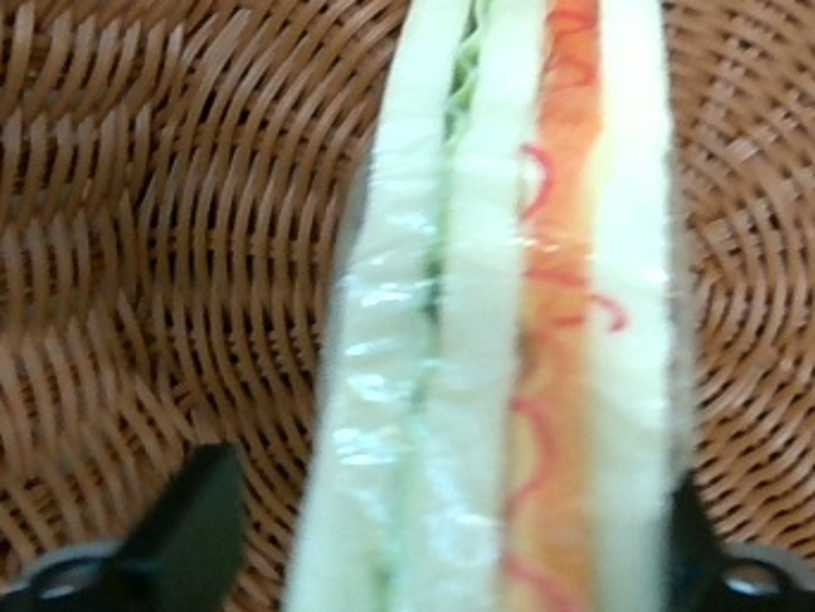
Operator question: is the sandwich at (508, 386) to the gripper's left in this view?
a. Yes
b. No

b. No

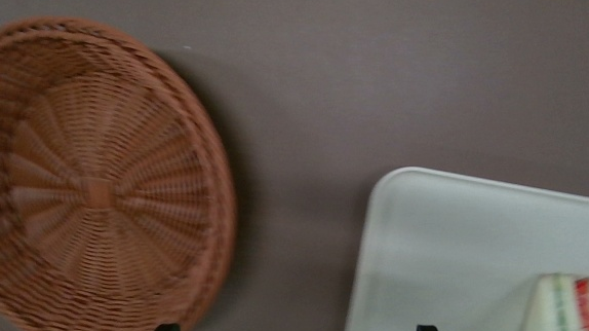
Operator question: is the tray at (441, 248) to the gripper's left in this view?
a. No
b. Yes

a. No

